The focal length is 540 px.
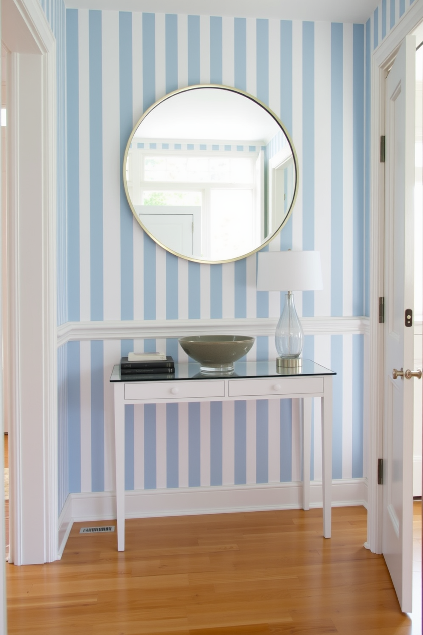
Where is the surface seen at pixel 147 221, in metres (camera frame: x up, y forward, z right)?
(0.50, 2.82, -0.33)

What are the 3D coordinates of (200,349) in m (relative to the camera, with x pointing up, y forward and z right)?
(-0.15, 2.52, -0.05)

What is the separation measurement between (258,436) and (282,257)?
102 centimetres

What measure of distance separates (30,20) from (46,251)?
0.88 metres

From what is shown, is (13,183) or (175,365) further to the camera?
(175,365)

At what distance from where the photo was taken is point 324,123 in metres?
2.94

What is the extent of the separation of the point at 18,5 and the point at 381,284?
1.85 m

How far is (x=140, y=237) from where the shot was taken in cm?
284

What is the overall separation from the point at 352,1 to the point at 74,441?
2.64 metres

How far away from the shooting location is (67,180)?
2.78m

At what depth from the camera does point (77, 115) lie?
2771 millimetres

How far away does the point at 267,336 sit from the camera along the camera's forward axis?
2959 millimetres

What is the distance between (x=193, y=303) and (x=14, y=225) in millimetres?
1009

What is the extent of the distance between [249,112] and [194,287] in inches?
38.4

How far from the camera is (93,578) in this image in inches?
89.0

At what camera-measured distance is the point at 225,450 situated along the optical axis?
116 inches

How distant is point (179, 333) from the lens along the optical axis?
114 inches

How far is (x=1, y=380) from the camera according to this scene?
1.47m

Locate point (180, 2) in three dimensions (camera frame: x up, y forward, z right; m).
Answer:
(1.56, 2.68, -0.16)

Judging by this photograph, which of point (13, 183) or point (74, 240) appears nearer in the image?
point (13, 183)
